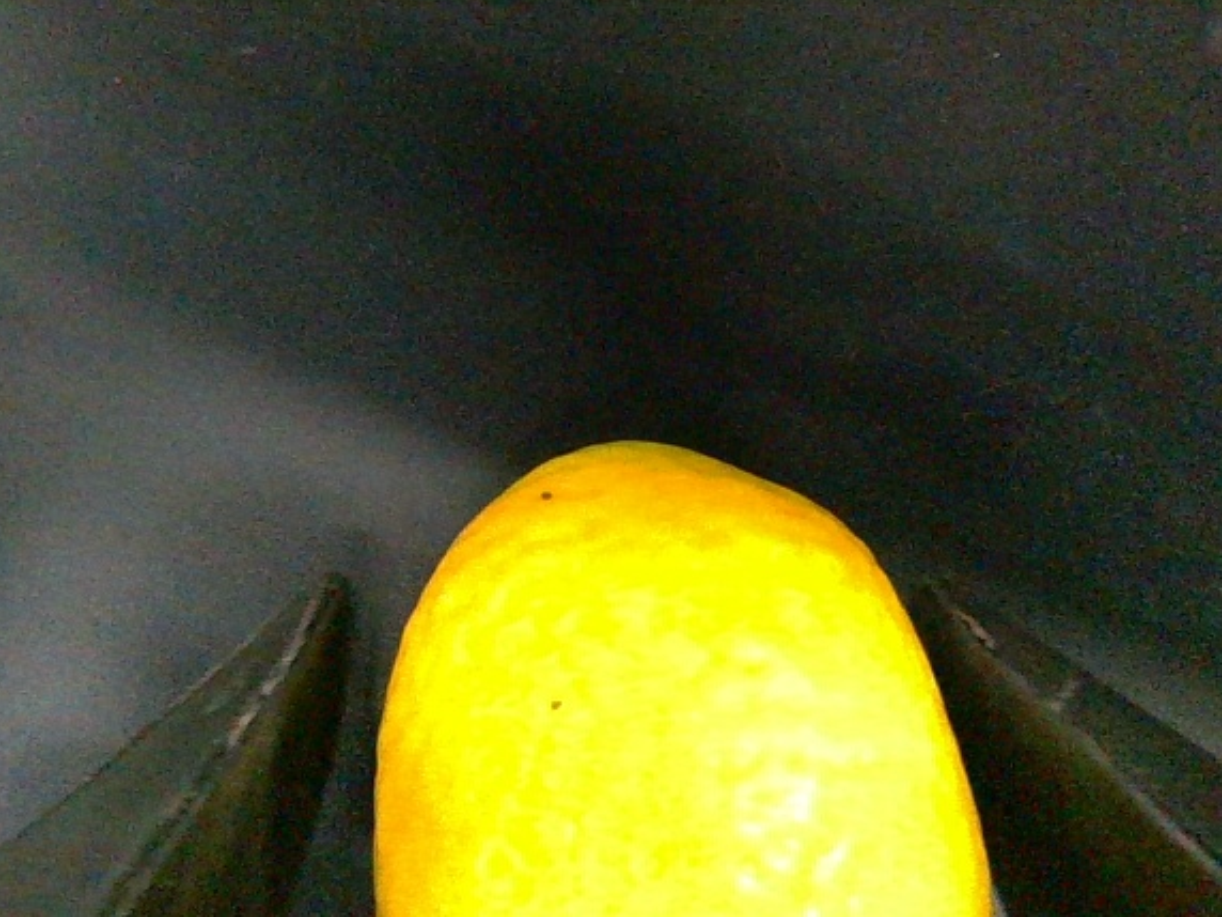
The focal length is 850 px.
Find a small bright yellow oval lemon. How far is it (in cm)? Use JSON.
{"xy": [663, 704], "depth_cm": 6.6}
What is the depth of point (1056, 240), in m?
0.133
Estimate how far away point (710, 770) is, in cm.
6.4
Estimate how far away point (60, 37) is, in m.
0.131
